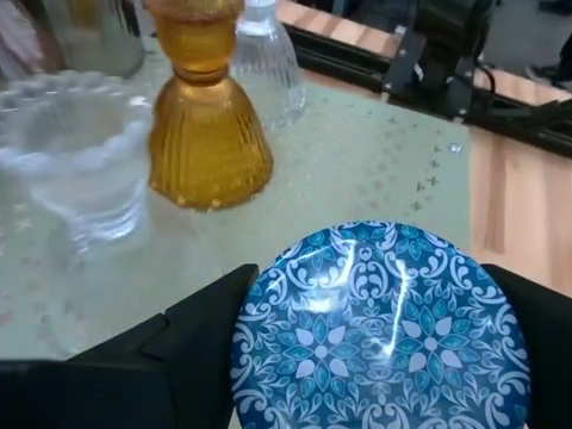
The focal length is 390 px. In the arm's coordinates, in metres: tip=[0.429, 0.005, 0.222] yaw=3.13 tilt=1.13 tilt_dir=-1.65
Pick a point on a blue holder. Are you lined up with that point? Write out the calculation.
Blue holder: at (381, 328)
Spot straight below the gripper: (370, 286)
Error right in the picture ≈ -0.002 m
Error up in the picture ≈ -0.021 m
Picture right, in the arm's axes = (cos(yaw), sin(yaw)) = (cos(3.13), sin(3.13)) = (-1.000, 0.012)
Picture up, in the arm's axes = (-sin(yaw), cos(yaw)) = (-0.012, -1.000)
Move = error right * picture right + error up * picture up = -0.002 * (-1.000, 0.012) + (-0.021) * (-0.012, -1.000) = (0.002, 0.021) m
New position = tip + move = (0.429, 0.005) + (0.002, 0.021) = (0.431, 0.026) m
Length of the move = sqrt(0.002^2 + 0.021^2) = 0.021 m
Lined up (within 0.02 m)? 0.021 >= 0.02, so no
